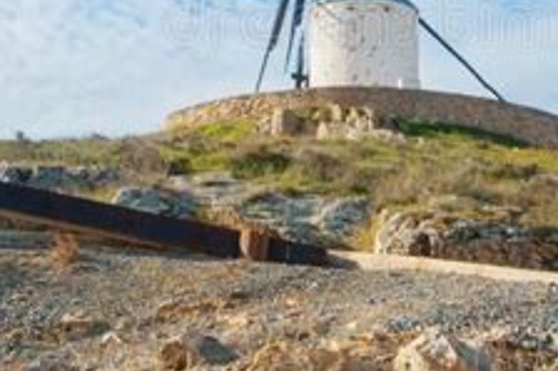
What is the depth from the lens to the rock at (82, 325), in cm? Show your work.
Edge pixels: (56, 327), (108, 322)
Physical size parallel to the image plane ≈ 30.1 cm
Size in pixels = sqrt((108 - 56)^2 + (327 - 322)^2) = 52 px
Focal length ≈ 1190 px
Depth = focal length * physical size / size in pixels = 1190 * 30.1 / 52 = 688.8 cm
